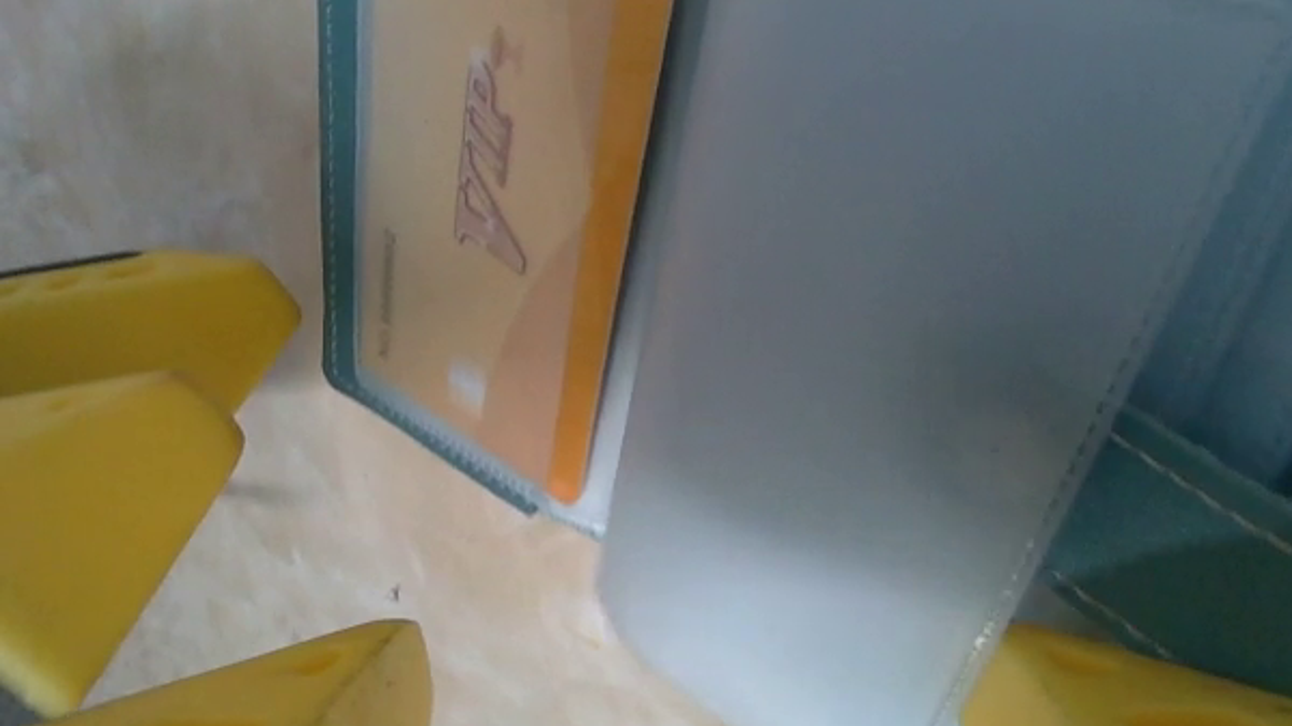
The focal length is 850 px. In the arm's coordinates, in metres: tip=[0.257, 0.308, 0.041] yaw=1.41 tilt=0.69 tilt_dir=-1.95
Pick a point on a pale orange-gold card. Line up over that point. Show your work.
Pale orange-gold card: at (520, 24)
Where the gripper would land: (765, 602)
Gap right in the image ≈ -0.044 m
Gap up in the image ≈ 0.068 m
Image right, in the arm's axes = (cos(yaw), sin(yaw)) = (cos(1.41), sin(1.41)) = (0.160, 0.987)
Image up, in the arm's axes = (-sin(yaw), cos(yaw)) = (-0.987, 0.160)
Move = gap right × image right + gap up × image up = -0.044 × (0.160, 0.987) + 0.068 × (-0.987, 0.160) = (-0.074, -0.033) m
Goal = tip + move = (0.257, 0.308) + (-0.074, -0.033) = (0.183, 0.275) m
Distance to move = √((-0.074)² + (-0.033)²) = 0.081 m
Already lined up (within 0.02 m)? 0.081 ≥ 0.02, so no
